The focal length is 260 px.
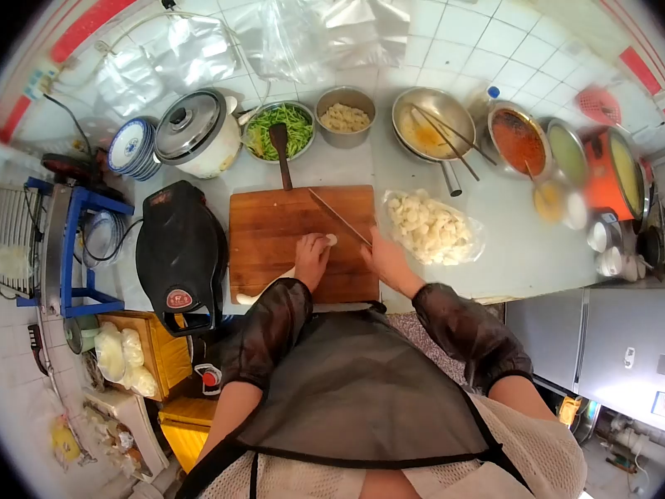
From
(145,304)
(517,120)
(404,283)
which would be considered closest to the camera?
(404,283)

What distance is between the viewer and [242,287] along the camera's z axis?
0.635 meters

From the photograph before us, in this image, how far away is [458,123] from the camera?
0.587 m

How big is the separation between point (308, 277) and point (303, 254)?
0.172ft

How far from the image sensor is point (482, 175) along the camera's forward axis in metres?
0.667

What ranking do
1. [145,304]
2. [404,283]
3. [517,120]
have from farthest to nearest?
[145,304] > [517,120] > [404,283]

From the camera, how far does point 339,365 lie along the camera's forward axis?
317 millimetres

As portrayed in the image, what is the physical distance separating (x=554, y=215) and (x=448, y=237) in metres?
0.463

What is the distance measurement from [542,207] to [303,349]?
0.844m

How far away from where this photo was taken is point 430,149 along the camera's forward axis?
0.633 meters

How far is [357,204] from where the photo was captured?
640 millimetres

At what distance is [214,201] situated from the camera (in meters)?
0.677

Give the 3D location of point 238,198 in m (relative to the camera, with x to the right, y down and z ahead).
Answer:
(-0.253, -0.138, 0.649)

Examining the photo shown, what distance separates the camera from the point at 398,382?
261mm

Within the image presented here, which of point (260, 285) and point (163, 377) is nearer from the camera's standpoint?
point (260, 285)

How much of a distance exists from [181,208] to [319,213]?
36.0 cm

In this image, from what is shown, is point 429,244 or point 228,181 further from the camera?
point 228,181

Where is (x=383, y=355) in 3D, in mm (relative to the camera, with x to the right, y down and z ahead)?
(69, 144, 321)

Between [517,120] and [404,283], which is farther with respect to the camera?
[517,120]

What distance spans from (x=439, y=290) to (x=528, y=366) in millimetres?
201

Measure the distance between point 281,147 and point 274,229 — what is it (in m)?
0.219

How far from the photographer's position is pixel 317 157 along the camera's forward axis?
0.668 meters

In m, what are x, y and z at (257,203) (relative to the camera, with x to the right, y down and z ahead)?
(-0.199, -0.121, 0.649)
